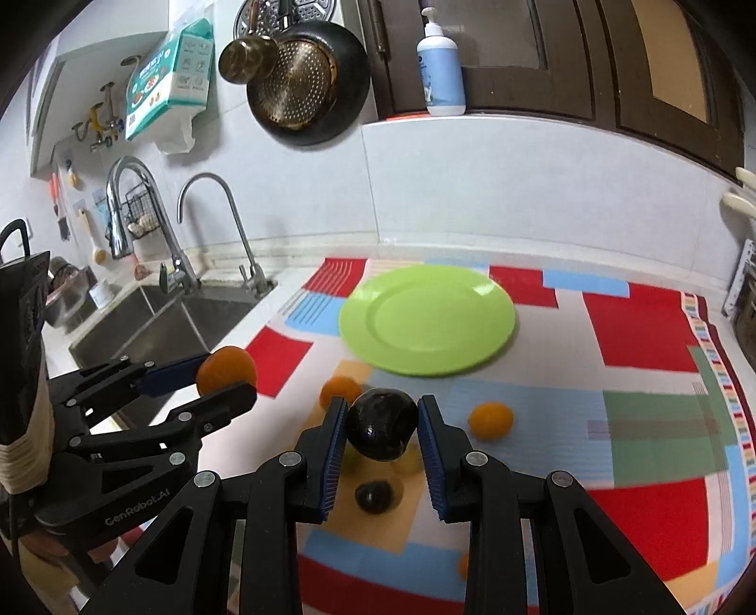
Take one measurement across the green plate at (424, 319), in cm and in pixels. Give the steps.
Actual span ≈ 21.4 cm
Edge pixels: (339, 320), (515, 320)
Span in the image = 515 − 339 = 176 px
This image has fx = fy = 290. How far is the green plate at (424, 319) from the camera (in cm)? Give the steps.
Distance = focal length × actual span / span in the image = 290 × 21.4 / 176 = 35.3 cm
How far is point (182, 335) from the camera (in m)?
0.475
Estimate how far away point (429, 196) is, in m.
0.410
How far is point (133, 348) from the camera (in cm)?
46.5
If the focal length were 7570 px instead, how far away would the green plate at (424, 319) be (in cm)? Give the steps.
Distance = focal length × actual span / span in the image = 7570 × 21.4 / 176 = 920.4 cm
